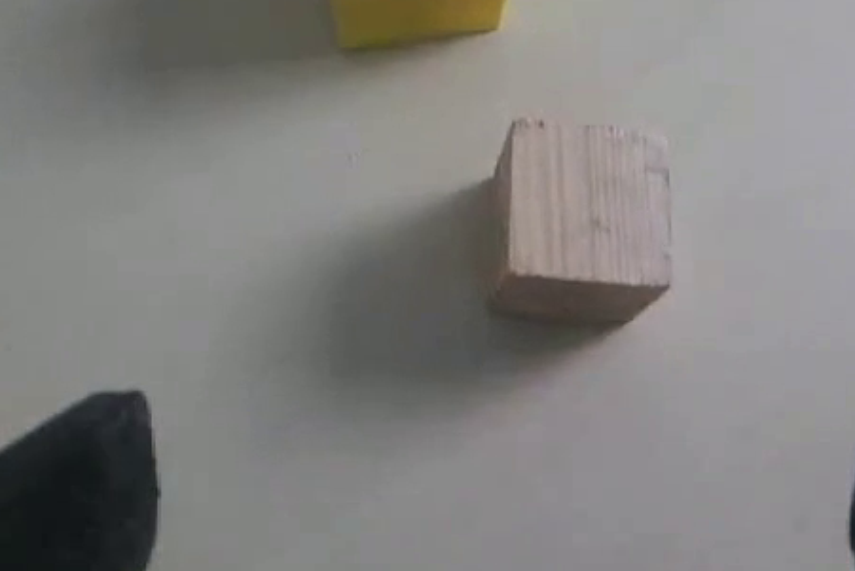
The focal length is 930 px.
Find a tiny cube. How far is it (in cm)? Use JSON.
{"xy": [581, 192], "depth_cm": 28.1}
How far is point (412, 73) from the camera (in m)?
0.34
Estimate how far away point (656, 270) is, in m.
0.28
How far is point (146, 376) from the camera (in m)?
0.29
